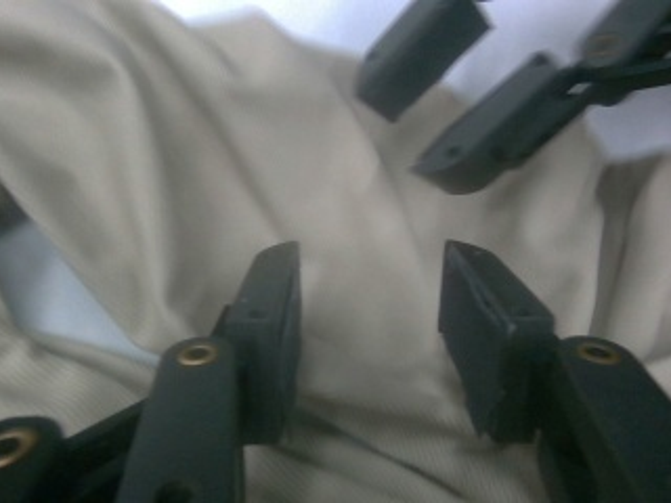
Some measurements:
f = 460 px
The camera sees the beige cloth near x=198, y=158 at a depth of 0.135 m.
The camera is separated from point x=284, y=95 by 0.151 m.
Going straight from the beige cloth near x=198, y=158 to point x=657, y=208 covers 0.143 m.
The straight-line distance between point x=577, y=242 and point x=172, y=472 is 0.132 m.
